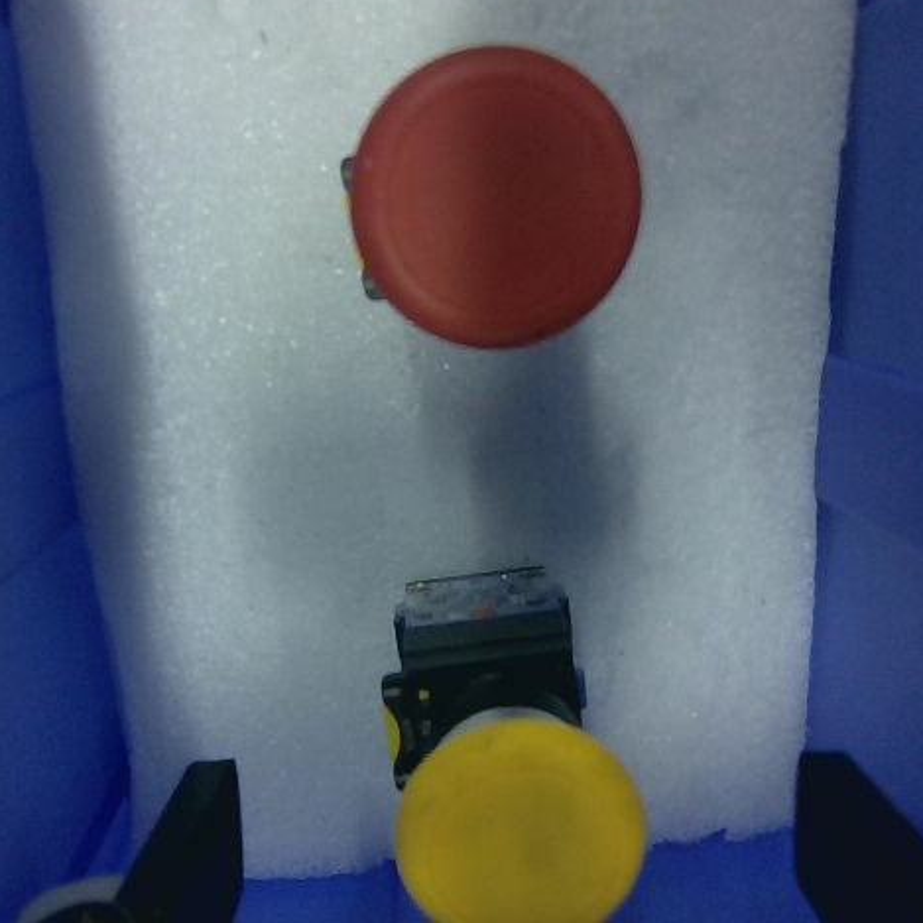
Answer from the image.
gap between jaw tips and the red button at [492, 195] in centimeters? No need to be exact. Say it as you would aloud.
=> Ten centimetres.
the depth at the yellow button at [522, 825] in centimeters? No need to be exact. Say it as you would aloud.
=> Fourteen centimetres.
